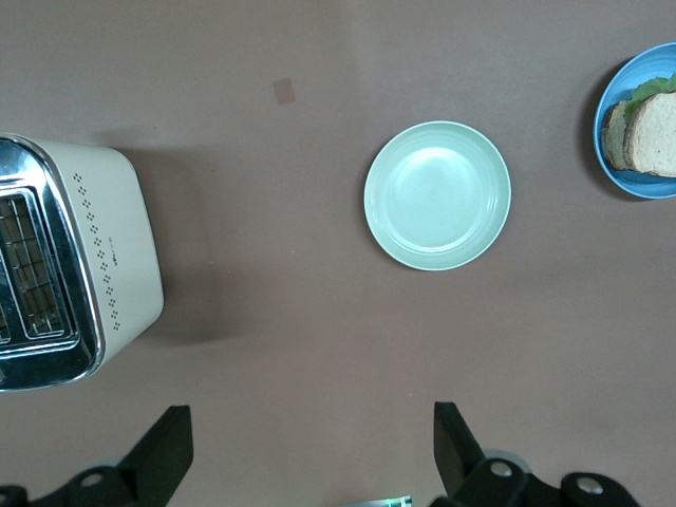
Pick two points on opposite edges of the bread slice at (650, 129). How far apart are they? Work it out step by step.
Physical size: about 9.1 cm
Edge pixels: (650, 97), (650, 172)
Size in pixels = 172 - 97 = 75 px
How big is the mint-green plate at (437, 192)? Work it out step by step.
Physical size: about 19.9 cm
Edge pixels: (437, 121), (437, 269)
Size in pixels = 269 - 121 = 148 px
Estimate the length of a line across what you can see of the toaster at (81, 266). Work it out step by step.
Physical size: about 24.8 cm
Edge pixels: (81, 146), (81, 378)
Size in pixels = 378 - 146 = 232 px
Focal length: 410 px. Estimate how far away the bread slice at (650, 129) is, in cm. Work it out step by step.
Depth = focal length * physical size / size in pixels = 410 * 9.1 / 75 = 49.7 cm
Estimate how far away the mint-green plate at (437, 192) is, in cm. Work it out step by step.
Depth = focal length * physical size / size in pixels = 410 * 19.9 / 148 = 55.1 cm
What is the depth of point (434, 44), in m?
0.53
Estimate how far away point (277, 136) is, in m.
0.55
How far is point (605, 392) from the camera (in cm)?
64.3
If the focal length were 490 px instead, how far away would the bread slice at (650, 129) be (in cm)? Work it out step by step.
Depth = focal length * physical size / size in pixels = 490 * 9.1 / 75 = 59.5 cm
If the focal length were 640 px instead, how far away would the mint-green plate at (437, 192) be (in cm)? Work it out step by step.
Depth = focal length * physical size / size in pixels = 640 * 19.9 / 148 = 86.1 cm
